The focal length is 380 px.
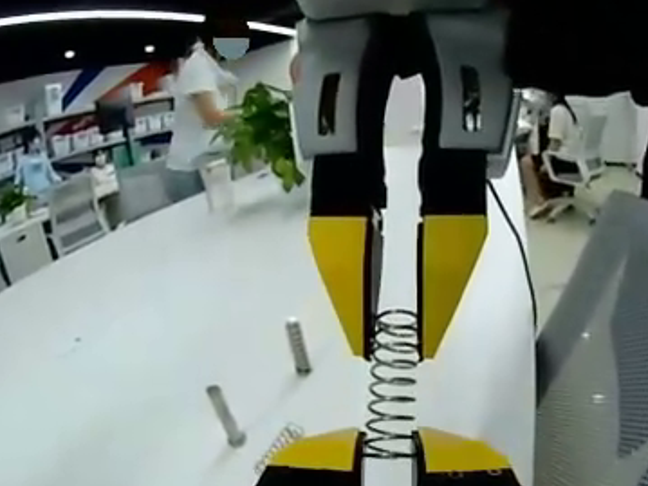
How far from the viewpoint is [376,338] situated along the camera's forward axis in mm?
132

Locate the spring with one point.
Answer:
[392,383]

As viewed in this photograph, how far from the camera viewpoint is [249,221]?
3.095ft

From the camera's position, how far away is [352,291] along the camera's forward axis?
0.401ft

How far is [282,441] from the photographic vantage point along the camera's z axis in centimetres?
27.2

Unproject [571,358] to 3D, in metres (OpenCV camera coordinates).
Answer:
(0.204, 0.098, 0.261)

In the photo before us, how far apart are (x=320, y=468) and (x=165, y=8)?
5.281 meters

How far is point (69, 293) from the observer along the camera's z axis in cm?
67.4

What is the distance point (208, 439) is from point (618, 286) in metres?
0.358

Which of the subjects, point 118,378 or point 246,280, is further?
point 246,280

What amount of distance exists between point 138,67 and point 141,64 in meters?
0.091

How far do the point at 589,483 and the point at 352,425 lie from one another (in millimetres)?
183

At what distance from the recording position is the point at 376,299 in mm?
128

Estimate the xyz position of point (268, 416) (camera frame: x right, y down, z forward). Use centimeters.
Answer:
(-5.3, 14.7, 30.3)

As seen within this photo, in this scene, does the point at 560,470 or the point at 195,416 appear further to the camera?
the point at 195,416

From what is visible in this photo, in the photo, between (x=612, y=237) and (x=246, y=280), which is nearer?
(x=612, y=237)

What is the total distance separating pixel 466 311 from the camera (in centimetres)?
40.5

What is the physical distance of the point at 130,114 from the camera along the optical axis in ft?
12.666
